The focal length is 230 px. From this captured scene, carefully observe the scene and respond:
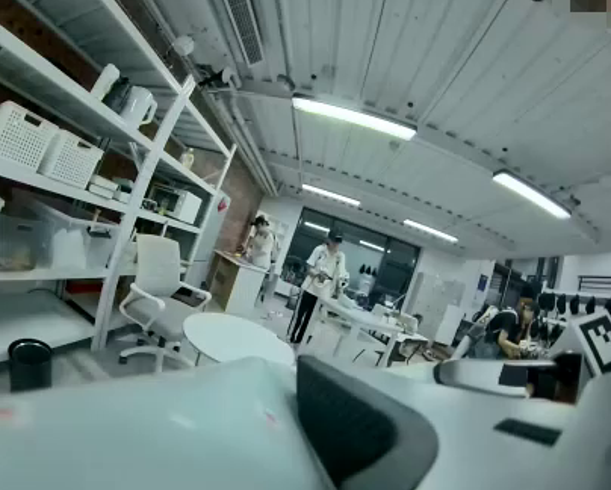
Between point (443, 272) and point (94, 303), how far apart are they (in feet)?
21.705

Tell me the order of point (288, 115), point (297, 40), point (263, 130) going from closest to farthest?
point (297, 40), point (288, 115), point (263, 130)

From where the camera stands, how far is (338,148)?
3.522m

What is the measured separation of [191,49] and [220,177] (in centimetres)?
125.2

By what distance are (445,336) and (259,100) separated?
21.595ft

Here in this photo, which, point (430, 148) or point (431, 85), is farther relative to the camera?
point (430, 148)

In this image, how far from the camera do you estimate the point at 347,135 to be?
120.16 inches

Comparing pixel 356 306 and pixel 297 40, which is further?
pixel 356 306

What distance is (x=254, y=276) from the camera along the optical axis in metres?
3.337

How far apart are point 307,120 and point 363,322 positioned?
2.686m

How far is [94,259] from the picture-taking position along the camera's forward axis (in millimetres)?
989

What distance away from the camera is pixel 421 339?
2.582 m

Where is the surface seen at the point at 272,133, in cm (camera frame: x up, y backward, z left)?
(189.9, -362.8, 52.3)

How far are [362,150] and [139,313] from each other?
11.252 ft

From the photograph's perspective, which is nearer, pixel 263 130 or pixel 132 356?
pixel 132 356

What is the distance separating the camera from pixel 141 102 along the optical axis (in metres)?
1.022

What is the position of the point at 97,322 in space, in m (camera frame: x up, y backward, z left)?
(-0.519, -1.096, 1.352)

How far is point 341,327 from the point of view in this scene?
2269mm

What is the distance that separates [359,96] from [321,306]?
233.4 centimetres

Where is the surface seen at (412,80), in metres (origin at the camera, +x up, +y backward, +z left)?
(1.503, -1.779, -1.015)

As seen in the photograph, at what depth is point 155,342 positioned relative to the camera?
1.429m

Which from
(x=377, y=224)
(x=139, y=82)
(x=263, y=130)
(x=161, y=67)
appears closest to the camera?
(x=161, y=67)

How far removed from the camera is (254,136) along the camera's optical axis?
391.3 centimetres
